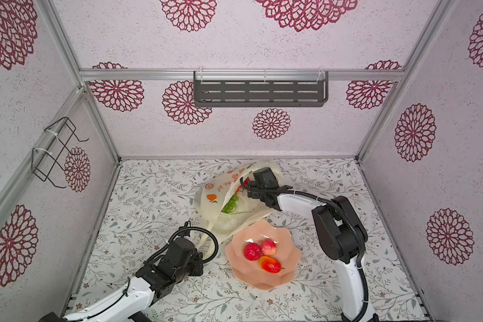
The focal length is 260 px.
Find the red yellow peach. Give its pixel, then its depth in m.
(269, 247), 0.885 m
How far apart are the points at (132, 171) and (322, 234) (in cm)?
89.3
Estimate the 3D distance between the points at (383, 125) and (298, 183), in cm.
43.3
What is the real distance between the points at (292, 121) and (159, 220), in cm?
70.5
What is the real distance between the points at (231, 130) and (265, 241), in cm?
52.9
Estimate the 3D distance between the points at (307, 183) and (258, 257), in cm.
43.8
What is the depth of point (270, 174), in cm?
85.0
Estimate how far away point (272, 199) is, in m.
0.803
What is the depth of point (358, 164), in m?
1.254
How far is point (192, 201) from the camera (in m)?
1.073
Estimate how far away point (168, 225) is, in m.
1.007
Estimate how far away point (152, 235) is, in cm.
98.2
